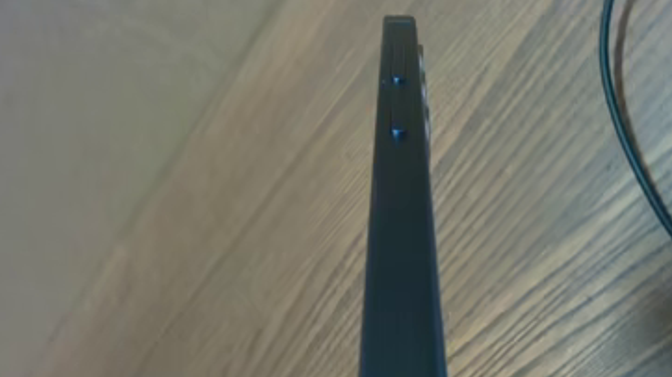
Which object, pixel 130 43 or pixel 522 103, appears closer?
pixel 522 103

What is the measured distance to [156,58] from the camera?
1.894 feet

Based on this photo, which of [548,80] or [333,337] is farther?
[333,337]

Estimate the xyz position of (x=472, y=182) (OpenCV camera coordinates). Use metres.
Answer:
(0.081, -0.003, 0.347)

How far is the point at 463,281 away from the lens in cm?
33.4

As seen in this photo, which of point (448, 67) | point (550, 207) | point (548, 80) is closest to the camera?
point (550, 207)

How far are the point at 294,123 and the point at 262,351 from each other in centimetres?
18.2

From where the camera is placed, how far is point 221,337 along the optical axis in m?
0.501

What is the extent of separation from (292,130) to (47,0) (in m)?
0.216

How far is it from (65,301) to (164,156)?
0.230 metres

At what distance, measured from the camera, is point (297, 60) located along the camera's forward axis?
522 millimetres

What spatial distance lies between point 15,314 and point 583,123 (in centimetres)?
67.1

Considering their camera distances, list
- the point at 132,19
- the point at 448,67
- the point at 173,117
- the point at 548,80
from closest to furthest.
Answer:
the point at 548,80 < the point at 448,67 < the point at 132,19 < the point at 173,117

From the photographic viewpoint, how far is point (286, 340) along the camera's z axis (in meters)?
0.438

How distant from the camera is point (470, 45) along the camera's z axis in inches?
14.85

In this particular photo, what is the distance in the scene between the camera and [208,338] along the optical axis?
1.695ft

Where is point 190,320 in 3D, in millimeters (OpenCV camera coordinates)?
(-125, 116, 545)

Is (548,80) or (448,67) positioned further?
(448,67)

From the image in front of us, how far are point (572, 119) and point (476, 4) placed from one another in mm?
115

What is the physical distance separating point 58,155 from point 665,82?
0.536 m

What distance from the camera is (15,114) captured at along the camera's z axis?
57.0cm

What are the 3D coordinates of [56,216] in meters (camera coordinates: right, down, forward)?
(-0.280, 0.030, 0.655)

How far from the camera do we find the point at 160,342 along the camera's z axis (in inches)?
22.61
